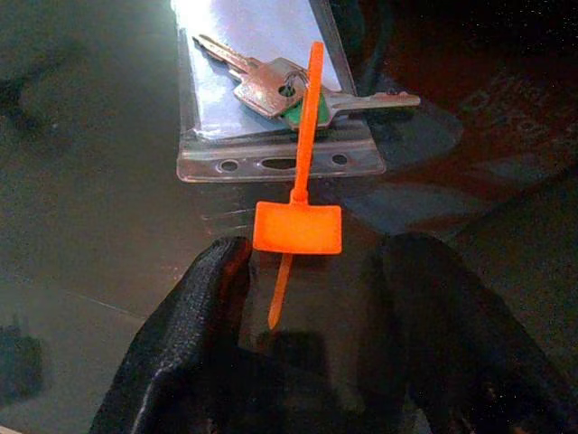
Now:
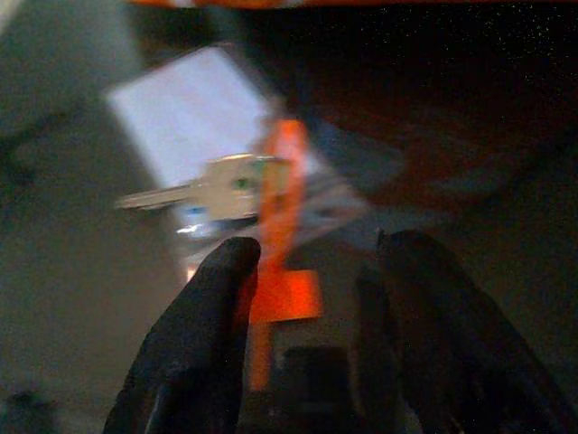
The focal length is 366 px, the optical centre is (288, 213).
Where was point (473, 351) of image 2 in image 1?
on the gripper
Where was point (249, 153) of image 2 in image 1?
moved
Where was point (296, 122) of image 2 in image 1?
moved
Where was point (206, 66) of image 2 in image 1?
out of view
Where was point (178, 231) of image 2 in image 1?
moved
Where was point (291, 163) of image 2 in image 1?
moved
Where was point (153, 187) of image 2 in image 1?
moved
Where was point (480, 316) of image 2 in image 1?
on the gripper
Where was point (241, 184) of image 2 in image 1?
moved
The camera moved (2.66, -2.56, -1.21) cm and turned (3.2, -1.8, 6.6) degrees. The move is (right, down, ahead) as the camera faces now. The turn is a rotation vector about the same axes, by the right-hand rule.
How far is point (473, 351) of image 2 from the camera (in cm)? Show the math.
Same point in image 1: it moves with the camera, so can't triangulate
Estimated depth ~ 6.0 cm
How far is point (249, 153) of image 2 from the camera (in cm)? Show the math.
Same point in image 1: it moved, so can't triangulate
Estimated depth ~ 15.5 cm
